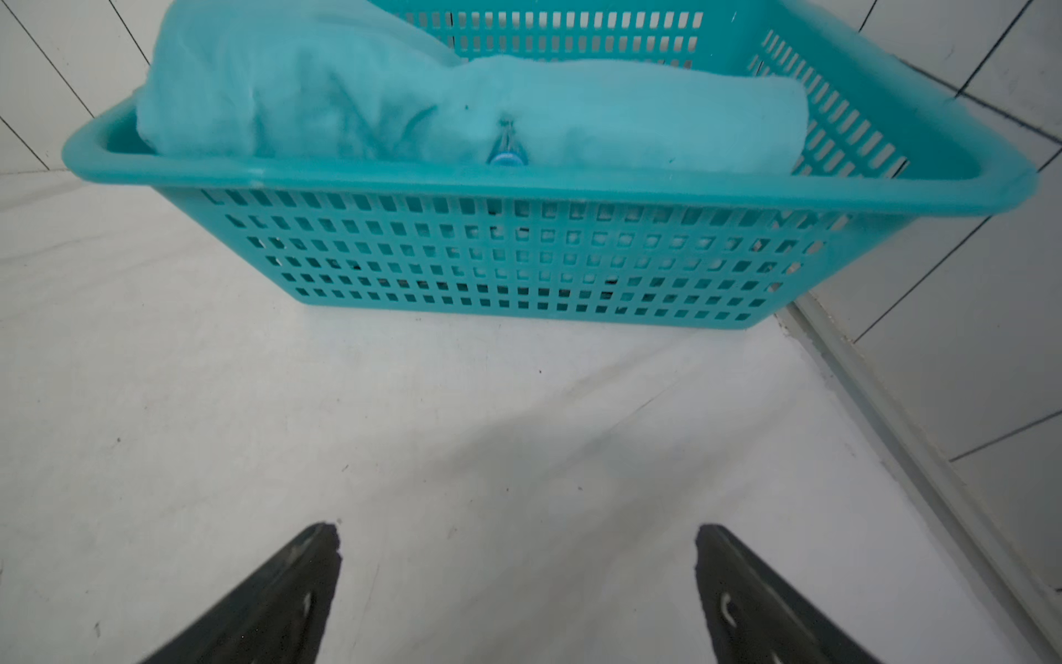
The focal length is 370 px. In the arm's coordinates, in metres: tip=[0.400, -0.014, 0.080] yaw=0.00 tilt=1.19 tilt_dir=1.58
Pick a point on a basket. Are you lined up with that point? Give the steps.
Basket: at (516, 259)
Going straight down, the gripper lands at: (526, 591)
Gap right in the picture ≈ -0.004 m
Gap up in the picture ≈ 0.114 m
Picture right, in the arm's axes = (cos(yaw), sin(yaw)) = (cos(0.00), sin(0.00)) = (1.000, 0.000)
Picture up, in the arm's axes = (-sin(yaw), cos(yaw)) = (0.000, 1.000)
Move = gap right × picture right + gap up × picture up = -0.004 × (1.000, 0.000) + 0.114 × (0.000, 1.000) = (-0.004, 0.114) m
Target = tip + move = (0.400, -0.014) + (-0.004, 0.114) = (0.396, 0.100) m
Length of the move = √((-0.004)² + 0.114²) = 0.114 m
Lined up (within 0.02 m)? 0.114 ≥ 0.02, so no
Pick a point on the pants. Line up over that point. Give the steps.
Pants: at (459, 104)
Going straight down, the gripper lands at: (526, 591)
Gap right in the picture ≈ -0.024 m
Gap up in the picture ≈ 0.127 m
Picture right, in the arm's axes = (cos(yaw), sin(yaw)) = (cos(0.00), sin(0.00)) = (1.000, 0.000)
Picture up, in the arm's axes = (-sin(yaw), cos(yaw)) = (0.000, 1.000)
Move = gap right × picture right + gap up × picture up = -0.024 × (1.000, 0.000) + 0.127 × (0.000, 1.000) = (-0.024, 0.127) m
Target = tip + move = (0.400, -0.014) + (-0.024, 0.127) = (0.376, 0.113) m
Length of the move = √((-0.024)² + 0.127²) = 0.129 m
Lined up before the move (within 0.02 m)? 0.129 ≥ 0.02, so no
